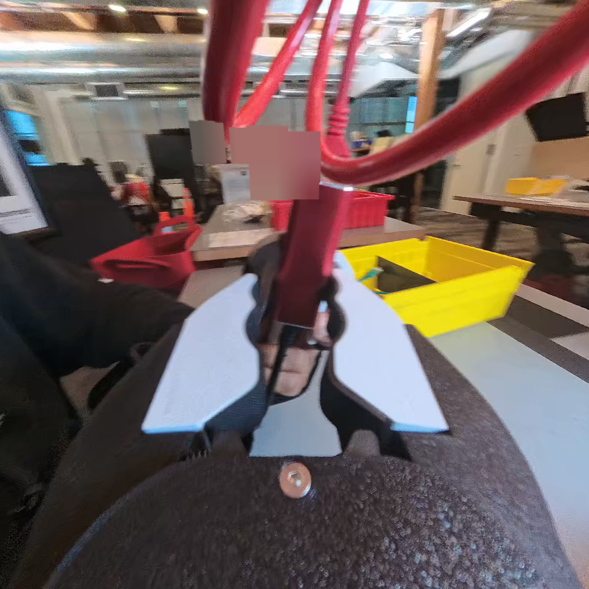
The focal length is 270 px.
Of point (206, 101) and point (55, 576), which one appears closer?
point (55, 576)

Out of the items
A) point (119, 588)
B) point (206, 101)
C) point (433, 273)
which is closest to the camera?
point (119, 588)

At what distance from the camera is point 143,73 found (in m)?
4.538

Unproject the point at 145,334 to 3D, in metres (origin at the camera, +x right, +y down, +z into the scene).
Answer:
(-0.194, 0.052, 0.347)

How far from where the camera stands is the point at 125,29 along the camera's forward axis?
3950mm

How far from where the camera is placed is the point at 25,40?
144.78 inches

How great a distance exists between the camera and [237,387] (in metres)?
0.072

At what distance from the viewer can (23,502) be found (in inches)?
7.91

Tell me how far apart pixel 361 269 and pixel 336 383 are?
511mm

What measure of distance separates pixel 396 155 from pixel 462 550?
76mm

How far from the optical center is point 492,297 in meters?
0.432

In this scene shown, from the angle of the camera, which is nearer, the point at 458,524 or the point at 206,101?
the point at 458,524

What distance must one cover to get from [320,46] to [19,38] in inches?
245.48

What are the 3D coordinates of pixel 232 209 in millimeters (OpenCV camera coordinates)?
(-290, -393, 1220)

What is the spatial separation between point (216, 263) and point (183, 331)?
0.771 meters

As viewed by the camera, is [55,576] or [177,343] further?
[177,343]

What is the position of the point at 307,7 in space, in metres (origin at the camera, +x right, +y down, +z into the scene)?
(0.005, -0.102, 0.093)

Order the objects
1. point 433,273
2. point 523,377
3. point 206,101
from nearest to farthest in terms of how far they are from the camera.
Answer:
point 206,101 < point 523,377 < point 433,273

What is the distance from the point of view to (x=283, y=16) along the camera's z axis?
3953 millimetres

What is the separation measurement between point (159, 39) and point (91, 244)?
5.055 metres

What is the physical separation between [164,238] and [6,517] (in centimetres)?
104.0

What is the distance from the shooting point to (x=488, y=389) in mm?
324

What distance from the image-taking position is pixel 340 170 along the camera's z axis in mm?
80
